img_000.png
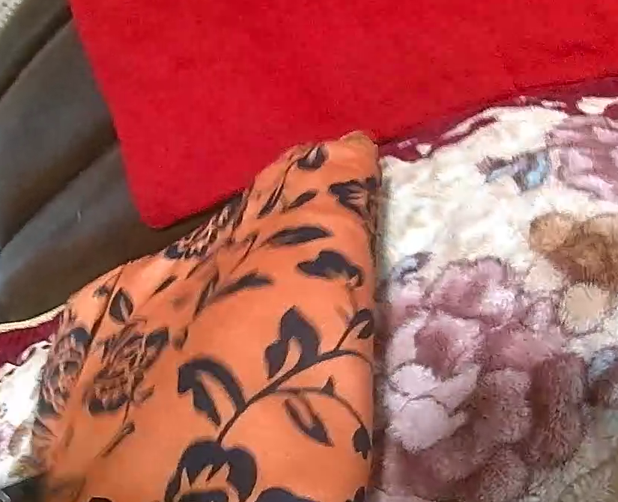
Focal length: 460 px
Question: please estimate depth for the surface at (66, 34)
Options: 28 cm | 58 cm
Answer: 58 cm

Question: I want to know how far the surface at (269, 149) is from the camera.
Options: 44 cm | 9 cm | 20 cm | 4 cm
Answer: 44 cm

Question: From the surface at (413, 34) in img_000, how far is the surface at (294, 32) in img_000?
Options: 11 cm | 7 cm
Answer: 11 cm

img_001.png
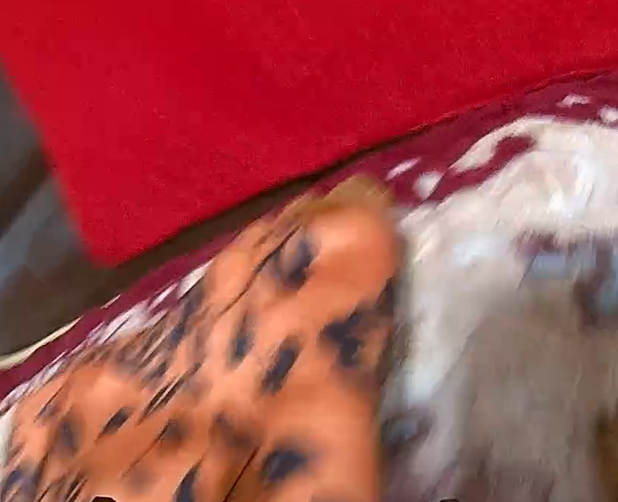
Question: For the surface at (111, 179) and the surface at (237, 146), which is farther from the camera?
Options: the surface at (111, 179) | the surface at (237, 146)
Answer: the surface at (111, 179)

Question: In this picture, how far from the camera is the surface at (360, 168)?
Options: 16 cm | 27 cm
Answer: 27 cm

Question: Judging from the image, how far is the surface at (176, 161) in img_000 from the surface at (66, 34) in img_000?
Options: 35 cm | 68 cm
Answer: 35 cm

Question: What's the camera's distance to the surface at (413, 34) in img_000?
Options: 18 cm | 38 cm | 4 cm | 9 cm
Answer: 38 cm

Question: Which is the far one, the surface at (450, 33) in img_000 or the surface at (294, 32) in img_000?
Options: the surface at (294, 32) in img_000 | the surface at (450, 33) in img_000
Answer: the surface at (294, 32) in img_000

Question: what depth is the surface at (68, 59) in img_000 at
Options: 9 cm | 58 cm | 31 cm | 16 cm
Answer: 58 cm

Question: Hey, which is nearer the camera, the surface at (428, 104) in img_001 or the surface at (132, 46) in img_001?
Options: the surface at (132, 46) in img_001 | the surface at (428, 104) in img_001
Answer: the surface at (428, 104) in img_001

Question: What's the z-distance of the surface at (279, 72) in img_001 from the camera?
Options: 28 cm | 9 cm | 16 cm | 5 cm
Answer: 28 cm

